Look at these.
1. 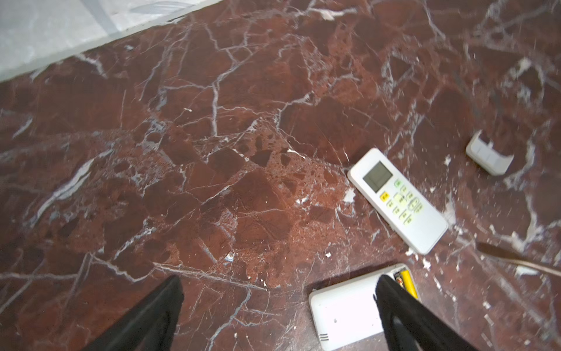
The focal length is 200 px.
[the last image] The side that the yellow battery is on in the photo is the right.
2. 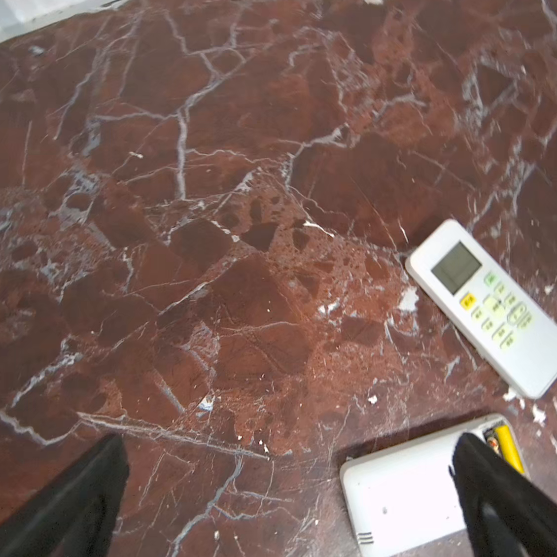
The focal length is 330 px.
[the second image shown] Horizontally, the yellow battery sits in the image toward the right.
